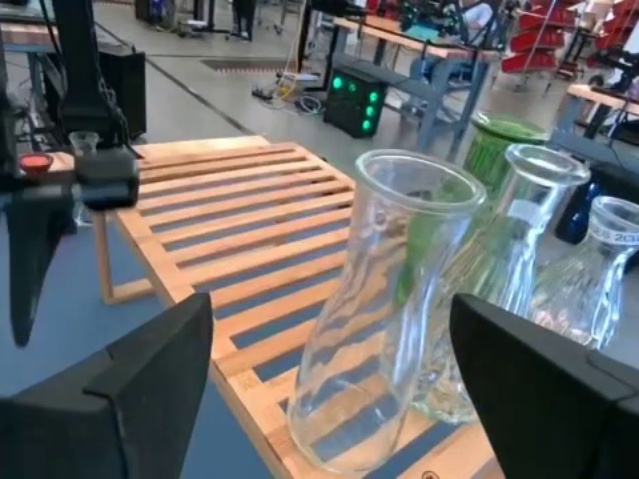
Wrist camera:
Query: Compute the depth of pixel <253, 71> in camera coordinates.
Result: 4.060 m
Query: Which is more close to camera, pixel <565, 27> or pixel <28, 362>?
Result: pixel <28, 362>
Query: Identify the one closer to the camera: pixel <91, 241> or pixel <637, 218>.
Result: pixel <637, 218>
